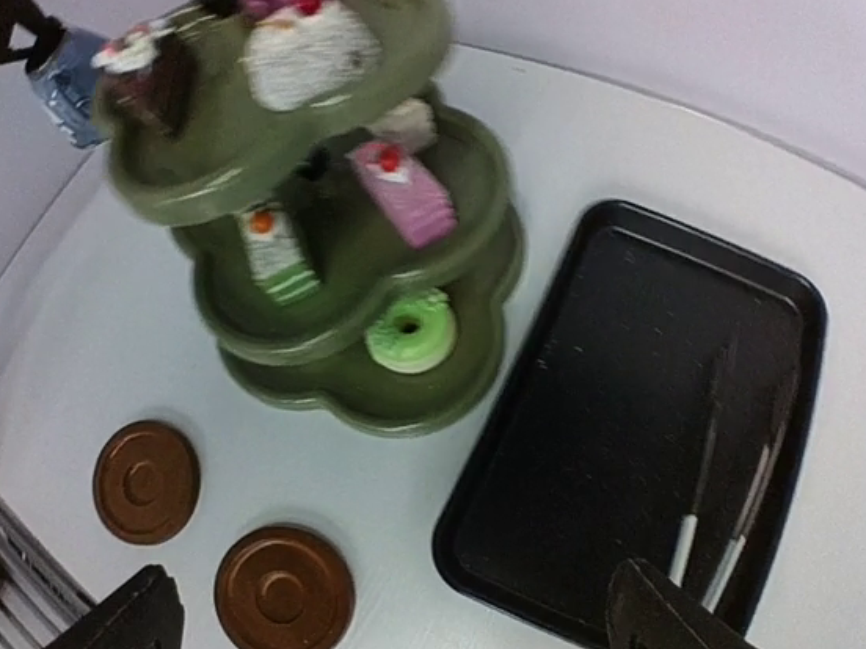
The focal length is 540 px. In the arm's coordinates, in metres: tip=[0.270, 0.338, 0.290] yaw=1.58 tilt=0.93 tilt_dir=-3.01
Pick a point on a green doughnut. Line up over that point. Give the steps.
Green doughnut: at (411, 340)
Going straight down, the gripper lands at: (463, 580)
Offset right in the image ≈ -0.028 m
Offset up in the image ≈ 0.172 m
Image right, in the arm's axes = (cos(yaw), sin(yaw)) = (cos(1.58), sin(1.58)) = (-0.009, 1.000)
Image up, in the arm's axes = (-sin(yaw), cos(yaw)) = (-1.000, -0.009)
Move = offset right × image right + offset up × image up = -0.028 × (-0.009, 1.000) + 0.172 × (-1.000, -0.009) = (-0.172, -0.030) m
Target = tip + move = (0.270, 0.338) + (-0.172, -0.030) = (0.098, 0.308) m
Length of the move = √((-0.172)² + (-0.030)²) = 0.175 m
Lined up before the move (within 0.02 m)? 0.175 ≥ 0.02, so no
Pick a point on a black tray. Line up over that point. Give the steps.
Black tray: at (574, 486)
Going straight down, the gripper lands at: (463, 580)
Offset right in the image ≈ 0.084 m
Offset up in the image ≈ 0.062 m
Image right, in the arm's axes = (cos(yaw), sin(yaw)) = (cos(1.58), sin(1.58)) = (-0.009, 1.000)
Image up, in the arm's axes = (-sin(yaw), cos(yaw)) = (-1.000, -0.009)
Move = offset right × image right + offset up × image up = 0.084 × (-0.009, 1.000) + 0.062 × (-1.000, -0.009) = (-0.063, 0.083) m
Target = tip + move = (0.270, 0.338) + (-0.063, 0.083) = (0.207, 0.421) m
Length of the move = √((-0.063)² + 0.083²) = 0.104 m
Lined up before the move (within 0.02 m)? 0.104 ≥ 0.02, so no
